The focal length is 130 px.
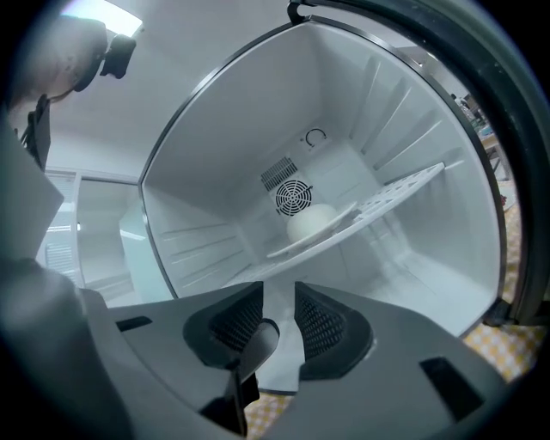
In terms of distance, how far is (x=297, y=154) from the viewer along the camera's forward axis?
27.8cm

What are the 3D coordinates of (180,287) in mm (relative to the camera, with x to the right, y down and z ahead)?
(-141, 100, 155)

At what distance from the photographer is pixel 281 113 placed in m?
0.20

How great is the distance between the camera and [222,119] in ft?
0.53

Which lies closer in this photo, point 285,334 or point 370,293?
point 370,293

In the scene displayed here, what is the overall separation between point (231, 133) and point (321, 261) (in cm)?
31.6

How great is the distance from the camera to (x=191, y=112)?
0.421ft

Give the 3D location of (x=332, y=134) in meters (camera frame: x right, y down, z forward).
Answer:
(0.126, -0.190, 0.245)

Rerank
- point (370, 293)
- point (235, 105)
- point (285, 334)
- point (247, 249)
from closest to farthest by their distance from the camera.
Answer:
point (235, 105) → point (370, 293) → point (285, 334) → point (247, 249)

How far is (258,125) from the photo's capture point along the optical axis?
20.7 cm

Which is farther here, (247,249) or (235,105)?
(247,249)

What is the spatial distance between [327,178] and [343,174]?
0.03 metres

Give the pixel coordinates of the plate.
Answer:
(296, 246)

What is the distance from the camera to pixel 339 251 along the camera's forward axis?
265 mm

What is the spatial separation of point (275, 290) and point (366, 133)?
0.39 meters

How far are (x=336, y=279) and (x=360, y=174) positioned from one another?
9.29 inches

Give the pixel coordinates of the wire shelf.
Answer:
[394,190]

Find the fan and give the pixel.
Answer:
(294, 200)

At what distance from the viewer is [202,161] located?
213 millimetres

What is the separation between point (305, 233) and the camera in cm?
16.5
